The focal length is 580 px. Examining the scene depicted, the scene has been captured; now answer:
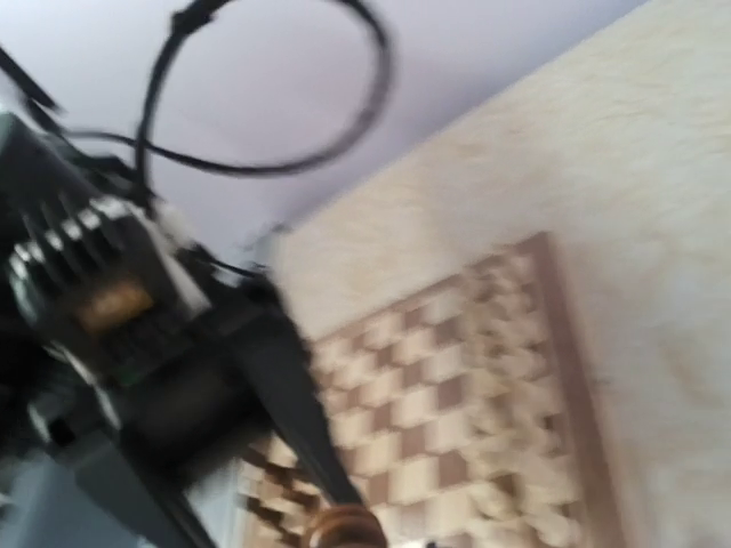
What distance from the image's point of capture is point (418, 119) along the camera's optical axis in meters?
0.781

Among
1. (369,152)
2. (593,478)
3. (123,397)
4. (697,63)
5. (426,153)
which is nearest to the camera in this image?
(123,397)

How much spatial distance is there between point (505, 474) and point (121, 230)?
284mm

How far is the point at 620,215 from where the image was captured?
45.8 centimetres

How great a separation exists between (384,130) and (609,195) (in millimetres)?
383

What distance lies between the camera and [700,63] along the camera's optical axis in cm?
51.5

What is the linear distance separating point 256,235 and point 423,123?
0.311m

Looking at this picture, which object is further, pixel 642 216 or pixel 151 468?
pixel 642 216

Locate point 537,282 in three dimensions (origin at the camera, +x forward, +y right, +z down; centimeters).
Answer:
(43.2, 13.5, 0.6)

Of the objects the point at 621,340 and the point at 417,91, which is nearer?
the point at 621,340

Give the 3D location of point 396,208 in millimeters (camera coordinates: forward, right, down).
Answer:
(696, 44, -79)

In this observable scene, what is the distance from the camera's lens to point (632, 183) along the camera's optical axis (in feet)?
1.549

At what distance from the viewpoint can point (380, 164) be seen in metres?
0.827

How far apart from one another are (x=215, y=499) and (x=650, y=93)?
0.586 metres

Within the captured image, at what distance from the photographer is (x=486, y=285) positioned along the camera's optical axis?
46.6 cm

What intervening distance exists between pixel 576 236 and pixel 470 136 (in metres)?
0.272

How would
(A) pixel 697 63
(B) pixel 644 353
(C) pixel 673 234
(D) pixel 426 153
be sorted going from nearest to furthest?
(B) pixel 644 353
(C) pixel 673 234
(A) pixel 697 63
(D) pixel 426 153

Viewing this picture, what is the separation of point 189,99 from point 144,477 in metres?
0.679

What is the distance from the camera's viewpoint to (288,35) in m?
0.710

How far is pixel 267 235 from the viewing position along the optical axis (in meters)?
0.878

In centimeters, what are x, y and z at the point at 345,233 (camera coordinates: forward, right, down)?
(73.1, -1.8, -5.1)

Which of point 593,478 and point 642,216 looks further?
point 642,216

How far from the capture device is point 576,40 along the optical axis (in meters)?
0.711
